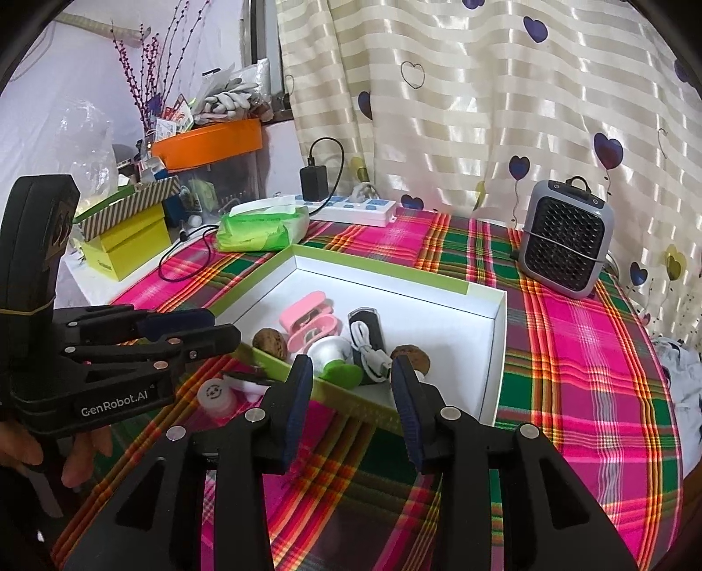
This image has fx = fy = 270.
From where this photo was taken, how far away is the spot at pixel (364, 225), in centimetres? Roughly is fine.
about 45cm
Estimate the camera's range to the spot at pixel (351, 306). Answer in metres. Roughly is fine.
about 0.27m
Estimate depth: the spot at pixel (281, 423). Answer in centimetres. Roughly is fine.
about 8cm
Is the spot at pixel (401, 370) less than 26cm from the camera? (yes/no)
yes
